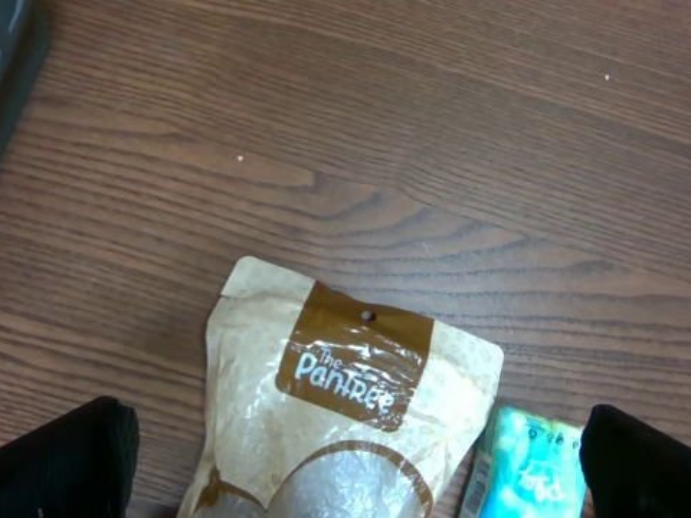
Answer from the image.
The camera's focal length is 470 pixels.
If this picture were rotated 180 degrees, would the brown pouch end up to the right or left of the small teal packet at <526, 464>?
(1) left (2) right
2
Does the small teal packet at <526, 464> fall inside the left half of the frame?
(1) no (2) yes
1
